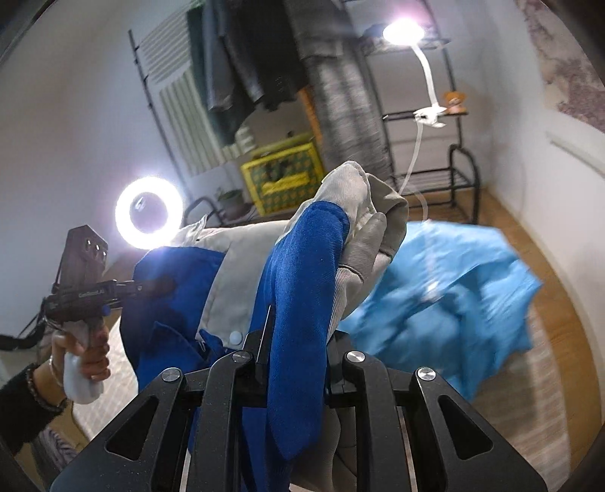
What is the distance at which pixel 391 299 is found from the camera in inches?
10.46

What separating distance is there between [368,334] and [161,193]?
0.798m

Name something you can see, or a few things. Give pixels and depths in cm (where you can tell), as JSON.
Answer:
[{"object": "ring light", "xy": [149, 208]}, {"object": "black rack", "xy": [452, 170], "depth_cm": 92.3}, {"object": "yellow-green box", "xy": [284, 177], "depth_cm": 93.5}, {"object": "jacket", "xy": [302, 273], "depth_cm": 8.8}, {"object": "clip lamp", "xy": [402, 32]}, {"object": "light blue garment", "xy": [446, 287], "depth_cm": 24.4}]

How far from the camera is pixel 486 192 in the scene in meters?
1.075

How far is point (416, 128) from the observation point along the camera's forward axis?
1.044m

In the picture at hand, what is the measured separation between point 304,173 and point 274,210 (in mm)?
231

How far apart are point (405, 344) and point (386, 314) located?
4.4cm

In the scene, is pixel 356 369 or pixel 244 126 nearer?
pixel 356 369

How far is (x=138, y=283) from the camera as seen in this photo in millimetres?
200

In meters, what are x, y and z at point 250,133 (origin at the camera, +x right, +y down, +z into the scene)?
(-0.217, -0.529, 0.933)

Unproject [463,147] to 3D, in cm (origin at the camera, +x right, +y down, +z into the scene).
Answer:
(70.1, -44.6, 73.7)

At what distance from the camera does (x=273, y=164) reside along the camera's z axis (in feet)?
2.979

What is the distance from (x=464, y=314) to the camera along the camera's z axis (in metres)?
0.212

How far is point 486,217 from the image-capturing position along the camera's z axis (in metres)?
0.913

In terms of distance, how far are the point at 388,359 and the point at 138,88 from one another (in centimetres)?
161.1

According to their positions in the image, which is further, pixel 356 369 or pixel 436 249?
pixel 436 249

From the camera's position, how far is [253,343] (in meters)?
0.089

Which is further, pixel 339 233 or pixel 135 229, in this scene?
pixel 135 229
